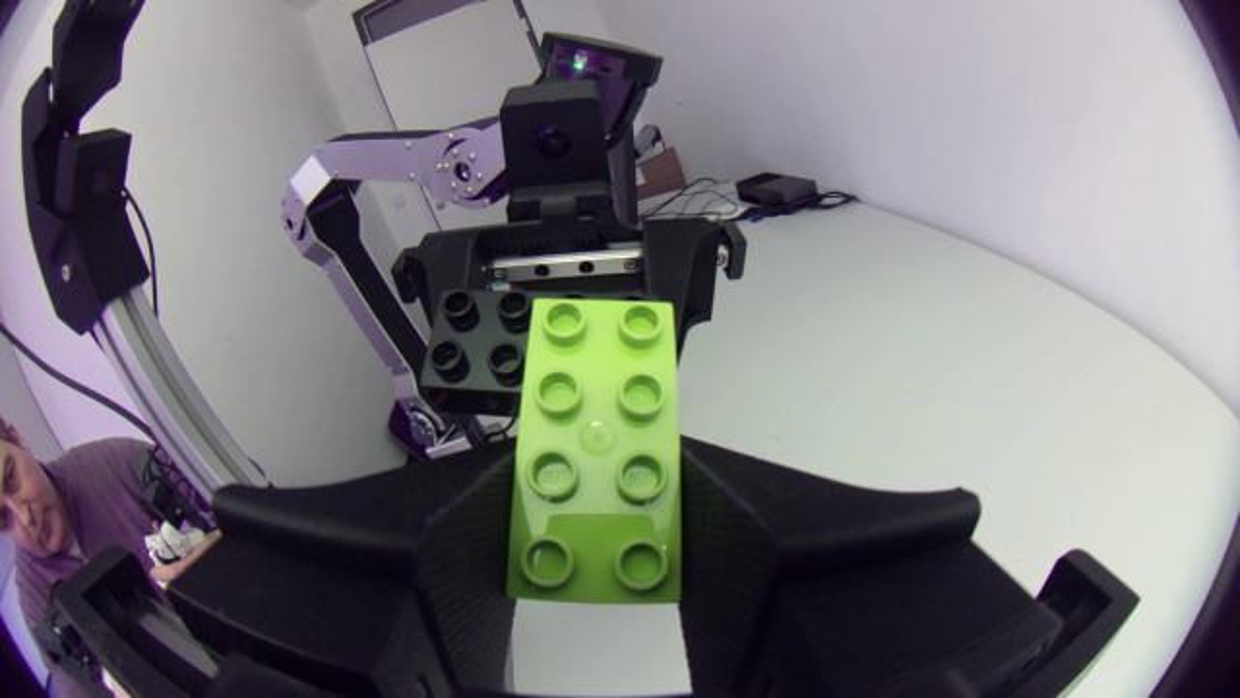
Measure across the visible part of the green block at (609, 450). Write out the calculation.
True size ≈ 3.4 cm
Endpoints: (518, 450), (679, 450)
Size in the image = 679 - 518 = 161 px
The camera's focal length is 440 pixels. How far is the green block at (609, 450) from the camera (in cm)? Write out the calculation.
Distance = focal length × true size / size in the image = 440 × 3.4 / 161 = 9.3 cm
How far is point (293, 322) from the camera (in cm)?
137.8
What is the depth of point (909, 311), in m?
0.521
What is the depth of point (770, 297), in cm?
69.9
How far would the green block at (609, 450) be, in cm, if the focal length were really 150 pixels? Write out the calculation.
Distance = focal length × true size / size in the image = 150 × 3.4 / 161 = 3.2 cm
